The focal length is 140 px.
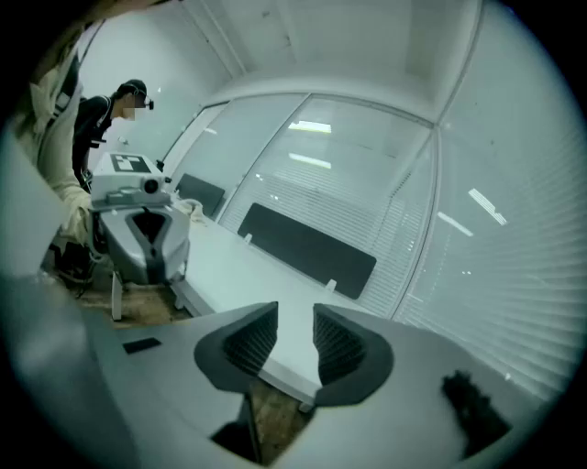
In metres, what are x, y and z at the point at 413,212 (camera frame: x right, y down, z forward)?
(0.654, -0.108, 0.622)

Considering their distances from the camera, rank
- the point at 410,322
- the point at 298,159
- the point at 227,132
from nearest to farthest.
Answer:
the point at 410,322 → the point at 298,159 → the point at 227,132

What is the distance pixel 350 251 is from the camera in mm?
646

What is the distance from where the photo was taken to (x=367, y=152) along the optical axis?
0.741m

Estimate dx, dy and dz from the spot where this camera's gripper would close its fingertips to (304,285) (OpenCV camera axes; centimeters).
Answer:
(5.2, 17.5, 46.7)

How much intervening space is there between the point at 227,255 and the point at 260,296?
228 millimetres

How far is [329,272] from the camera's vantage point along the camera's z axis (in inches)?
25.54

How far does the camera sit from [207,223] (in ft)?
2.274

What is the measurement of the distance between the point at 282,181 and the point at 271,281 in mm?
609

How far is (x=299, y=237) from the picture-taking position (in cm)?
70.9

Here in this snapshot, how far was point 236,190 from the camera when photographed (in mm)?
897

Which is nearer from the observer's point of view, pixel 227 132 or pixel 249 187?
pixel 249 187

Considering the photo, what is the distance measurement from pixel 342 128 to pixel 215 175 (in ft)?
3.450

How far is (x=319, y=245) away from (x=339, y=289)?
23.8 cm

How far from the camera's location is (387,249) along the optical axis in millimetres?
628

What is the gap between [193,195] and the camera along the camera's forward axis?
3.181 feet

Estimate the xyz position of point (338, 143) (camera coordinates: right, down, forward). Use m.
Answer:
(0.293, -0.588, 0.798)

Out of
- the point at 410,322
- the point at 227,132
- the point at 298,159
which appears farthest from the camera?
the point at 227,132

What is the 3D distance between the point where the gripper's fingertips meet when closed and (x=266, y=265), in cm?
51.4

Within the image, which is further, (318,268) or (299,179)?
(299,179)

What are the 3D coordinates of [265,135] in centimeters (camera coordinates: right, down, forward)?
(-23.3, -78.8, 97.3)

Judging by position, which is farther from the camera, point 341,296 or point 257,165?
point 257,165

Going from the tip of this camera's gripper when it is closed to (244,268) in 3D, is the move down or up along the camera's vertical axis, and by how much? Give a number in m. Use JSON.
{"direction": "down", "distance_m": 0.078}

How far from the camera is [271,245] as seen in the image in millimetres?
731

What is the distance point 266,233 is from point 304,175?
16.46 inches

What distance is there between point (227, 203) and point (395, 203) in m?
1.038

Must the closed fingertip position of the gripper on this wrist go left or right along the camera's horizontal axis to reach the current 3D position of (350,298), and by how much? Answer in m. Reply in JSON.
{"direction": "right", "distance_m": 0.280}
